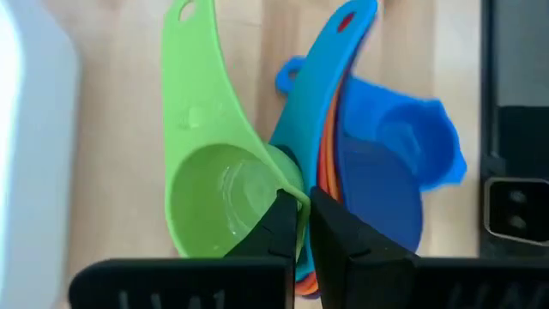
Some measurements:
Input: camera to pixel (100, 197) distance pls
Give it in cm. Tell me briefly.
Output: About 17.1 cm from the camera.
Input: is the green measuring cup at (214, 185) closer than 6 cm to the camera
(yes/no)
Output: no
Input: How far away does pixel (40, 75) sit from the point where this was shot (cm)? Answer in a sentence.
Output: Its depth is about 12.6 cm.
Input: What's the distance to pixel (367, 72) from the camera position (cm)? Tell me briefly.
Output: 21.3 cm.
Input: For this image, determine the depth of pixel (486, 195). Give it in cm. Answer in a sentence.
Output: The depth is 21.6 cm.
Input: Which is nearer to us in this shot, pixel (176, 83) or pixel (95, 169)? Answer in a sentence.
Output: That's pixel (176, 83).
